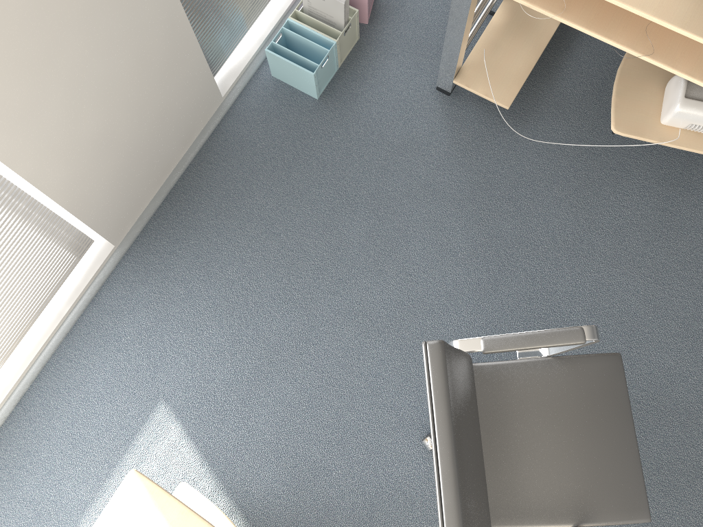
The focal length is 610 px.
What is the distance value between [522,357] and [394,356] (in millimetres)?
638

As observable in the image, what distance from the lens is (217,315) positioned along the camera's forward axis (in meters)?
2.48

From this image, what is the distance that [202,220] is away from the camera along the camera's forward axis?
8.51 ft

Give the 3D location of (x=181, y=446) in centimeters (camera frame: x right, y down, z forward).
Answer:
(-65, 70, 234)

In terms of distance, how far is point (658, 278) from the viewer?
246 centimetres

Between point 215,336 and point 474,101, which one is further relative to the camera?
point 474,101

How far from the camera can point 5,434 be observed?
238 cm

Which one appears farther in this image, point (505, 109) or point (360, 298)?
point (505, 109)

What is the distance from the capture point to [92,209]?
2253mm

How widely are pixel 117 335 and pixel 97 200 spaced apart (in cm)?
57

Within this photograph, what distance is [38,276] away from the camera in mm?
2271

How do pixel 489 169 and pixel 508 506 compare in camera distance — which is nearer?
pixel 508 506

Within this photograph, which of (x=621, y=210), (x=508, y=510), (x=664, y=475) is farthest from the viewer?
(x=621, y=210)

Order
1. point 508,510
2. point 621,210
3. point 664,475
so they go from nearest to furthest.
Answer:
point 508,510
point 664,475
point 621,210

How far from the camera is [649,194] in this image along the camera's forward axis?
2559 millimetres

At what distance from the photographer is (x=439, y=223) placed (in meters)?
2.55

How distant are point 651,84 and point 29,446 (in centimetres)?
281

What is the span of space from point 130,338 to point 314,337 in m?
0.75

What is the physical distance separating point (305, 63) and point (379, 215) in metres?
0.73

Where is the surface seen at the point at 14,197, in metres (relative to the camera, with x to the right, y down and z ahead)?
(-1.09, -0.21, 1.97)

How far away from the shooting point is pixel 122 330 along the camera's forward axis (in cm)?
247

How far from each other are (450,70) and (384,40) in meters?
0.43

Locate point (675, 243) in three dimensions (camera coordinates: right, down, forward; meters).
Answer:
(1.33, -0.08, 2.50)
